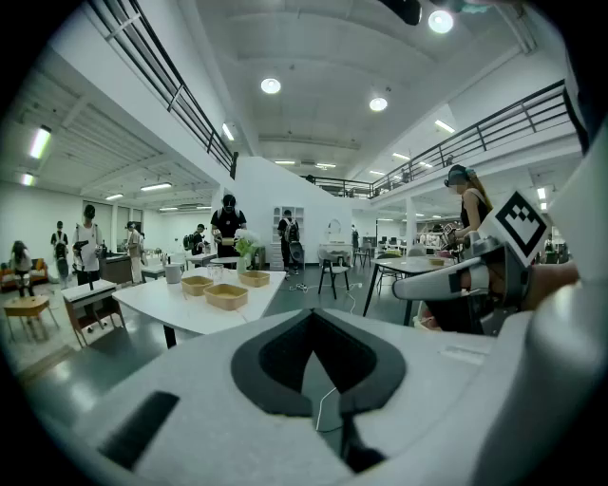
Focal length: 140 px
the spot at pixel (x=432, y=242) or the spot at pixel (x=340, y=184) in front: spot at pixel (x=432, y=242)
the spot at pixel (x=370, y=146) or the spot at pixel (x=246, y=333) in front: spot at pixel (x=246, y=333)
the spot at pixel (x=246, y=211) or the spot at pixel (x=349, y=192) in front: spot at pixel (x=246, y=211)
